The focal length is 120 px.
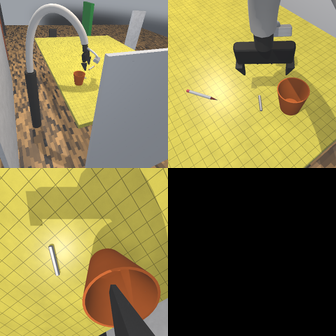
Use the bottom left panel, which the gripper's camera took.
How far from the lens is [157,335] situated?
0.51m

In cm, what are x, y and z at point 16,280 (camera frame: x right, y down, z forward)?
(-12.5, 5.2, 21.9)

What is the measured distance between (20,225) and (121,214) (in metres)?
0.15

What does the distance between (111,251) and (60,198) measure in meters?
0.11

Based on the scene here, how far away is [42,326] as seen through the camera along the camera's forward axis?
0.878 feet

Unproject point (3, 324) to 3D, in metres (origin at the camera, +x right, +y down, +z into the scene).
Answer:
(-0.178, 0.159, 0.262)

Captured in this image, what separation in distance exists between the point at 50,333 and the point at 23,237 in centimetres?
23.2

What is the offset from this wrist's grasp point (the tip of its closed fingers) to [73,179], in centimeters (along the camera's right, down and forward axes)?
(2.0, -12.8, 6.4)

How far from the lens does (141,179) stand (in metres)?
0.16

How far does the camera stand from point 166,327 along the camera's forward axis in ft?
1.67

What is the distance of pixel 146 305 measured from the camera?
14.5 cm

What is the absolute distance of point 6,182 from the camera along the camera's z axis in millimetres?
160

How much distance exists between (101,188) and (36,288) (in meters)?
0.21

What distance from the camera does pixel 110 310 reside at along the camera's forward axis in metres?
0.16

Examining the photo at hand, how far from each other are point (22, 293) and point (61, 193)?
0.20m

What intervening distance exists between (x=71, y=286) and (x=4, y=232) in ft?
0.48

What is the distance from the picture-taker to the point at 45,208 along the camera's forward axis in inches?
6.82

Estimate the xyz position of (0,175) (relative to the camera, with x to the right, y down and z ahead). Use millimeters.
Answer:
(-111, -101, 157)

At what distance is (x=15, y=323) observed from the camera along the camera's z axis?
26.2 centimetres
